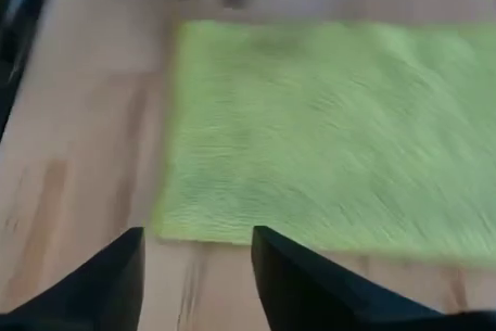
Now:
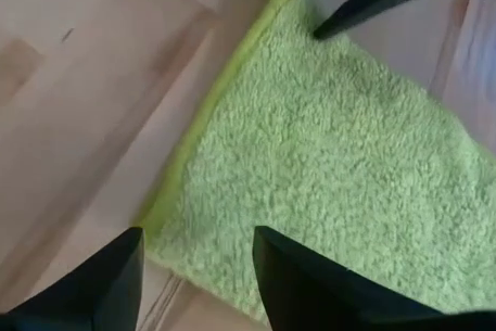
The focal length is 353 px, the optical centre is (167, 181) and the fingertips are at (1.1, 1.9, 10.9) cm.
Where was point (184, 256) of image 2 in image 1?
[196, 226]
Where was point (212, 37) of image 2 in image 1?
[153, 89]
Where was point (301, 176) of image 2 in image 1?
[252, 139]
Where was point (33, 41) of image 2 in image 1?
[57, 156]
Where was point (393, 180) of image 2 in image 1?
[331, 101]
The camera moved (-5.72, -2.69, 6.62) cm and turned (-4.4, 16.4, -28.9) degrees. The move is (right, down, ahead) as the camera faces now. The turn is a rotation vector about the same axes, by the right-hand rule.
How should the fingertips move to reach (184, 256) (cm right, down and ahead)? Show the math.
Match in image 1: (196, 226)
Lens distortion: small
Corrected for the turn = (196, 226) rotated by (4.4, -16.4, 28.9) degrees = (79, 183)
Shift in x = 79 − 184 = -105 px
Pixels from centre = 79 − 167 = -88 px
Depth = (focal length × move right − pixels from centre × move ahead) / shift = (353 × (-5.72) − (-88) × 6.62) / (-105) = (-2019.16 − (-582.56)) / (-105) = -1436.6 / (-105) = 13.7 cm
Right of the camera = (x − centre x) × depth / focal length = (184 − 167) × 13.7 / 353 = 0.7 cm
Down from the camera = (y − centre y) × depth / focal length = (256 − 181) × 13.7 / 353 = 2.9 cm
Offset = (right, down, depth) − fingertips = (0.7, 2.9, 13.7) − (1.1, 1.9, 10.9) = (-0.4, 1.0, 2.8) cm
Between the fingers? no
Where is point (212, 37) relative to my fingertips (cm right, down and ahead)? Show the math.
Match in image 1: (153, 89)
Lens distortion: small
Corrected for the turn = (153, 89) rotated by (4.4, -16.4, 28.9) degrees = (108, 36)
Shift in x = 108 − 212 = -104 px
Pixels from centre = 108 − 167 = -59 px
Depth = (focal length × move right − pixels from centre × move ahead) / shift = (353 × (-5.72) − (-59) × 6.62) / (-104) = (-2019.16 − (-390.58)) / (-104) = -1628.58 / (-104) = 15.7 cm
Right of the camera = (x − centre x) × depth / focal length = (212 − 167) × 15.7 / 353 = 2.0 cm
Down from the camera = (y − centre y) × depth / focal length = (37 − 181) × 15.7 / 353 = -6.4 cm
Offset = (right, down, depth) − fingertips = (2.0, -6.4, 15.7) − (1.1, 1.9, 10.9) = (0.9, -8.3, 4.8) cm
Between the fingers? no
